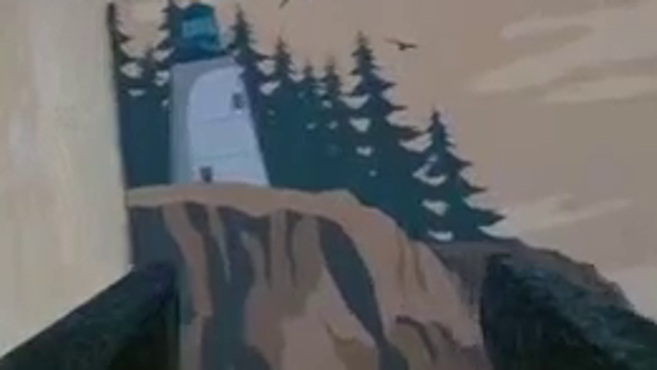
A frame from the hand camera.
Input: Tell me if point (381, 207) is nearer to the camera than 30 cm.
Output: Yes
Input: Give me the depth of the lighthouse cover located at (477, 205). In centimetres, please. A rough figure will do.
Output: 19 cm
Input: Which of point (494, 61) and point (514, 366) is at the front, depth-wise?
Output: Point (514, 366)
Input: What's the camera depth reading for point (477, 167)? In centimetres, please. A rough figure will do.
Output: 20 cm
Input: Along the viewing direction, how far away is point (421, 300)? In centimetres, please. A rough figure will do.
Output: 18 cm
Input: From the camera, how far is point (331, 46)? In centimetres, please. A rough figure will do.
Output: 21 cm
